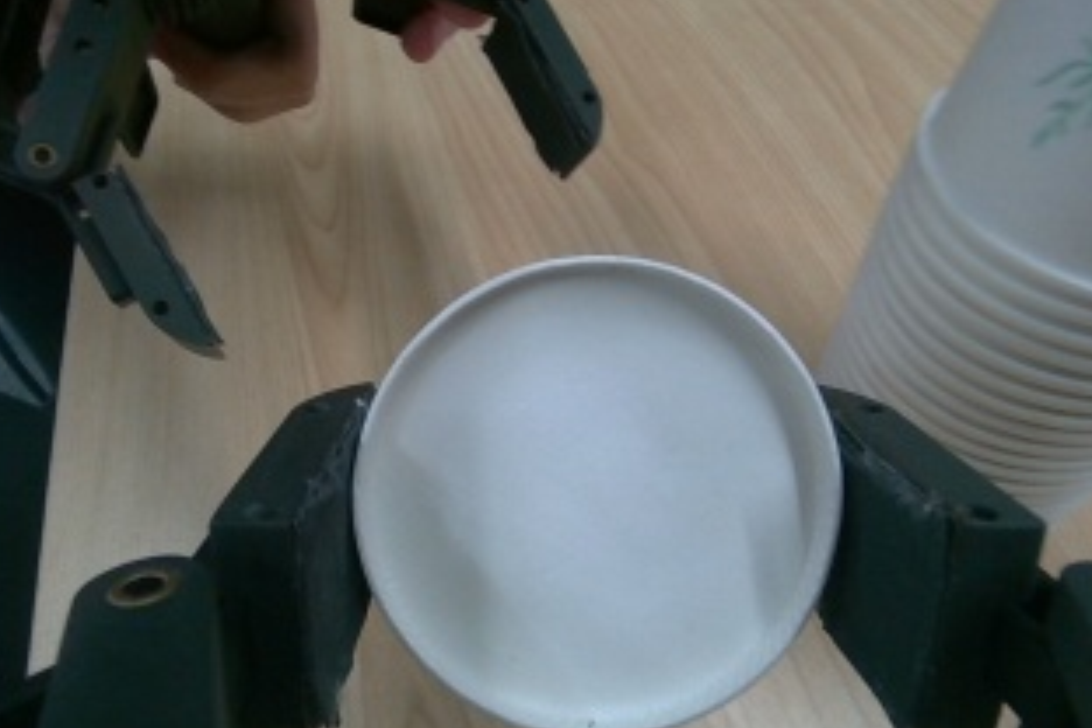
What's the minimum gripper opening that fits around the white paper cup located at (596,481) (inches)? Leave out the unit.
2.1
the depth at the white paper cup located at (596,481) (inches)? Leave out the unit.
3.4
